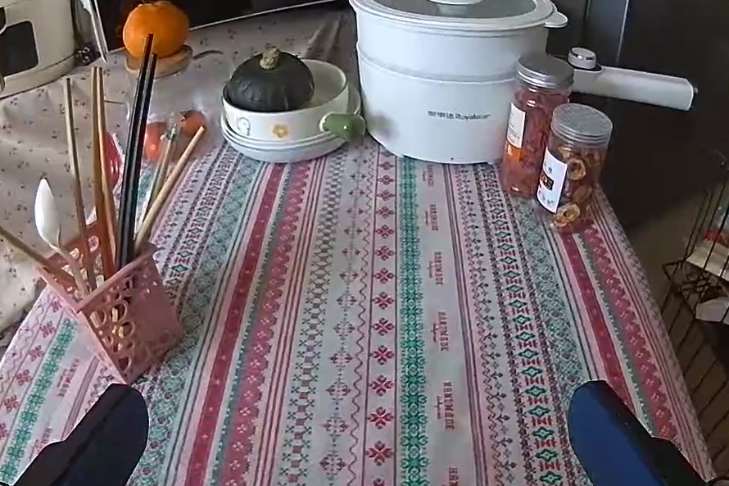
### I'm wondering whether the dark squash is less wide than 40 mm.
no

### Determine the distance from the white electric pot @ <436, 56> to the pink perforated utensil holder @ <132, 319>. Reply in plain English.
Around 359 mm, point to point.

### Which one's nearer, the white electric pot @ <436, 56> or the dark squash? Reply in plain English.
Pretty sure it's the white electric pot.

